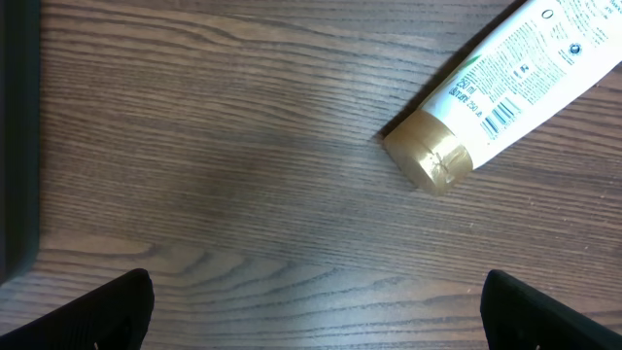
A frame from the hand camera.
Q1. In the real world, how wide is the cap at [426, 150]? Reply in plain English.
A1. About 46 mm.

Q2. Find the distance between the cap at [426, 150] and the camera. Reply in plain English.
A2. It's roughly 168 mm from the lens.

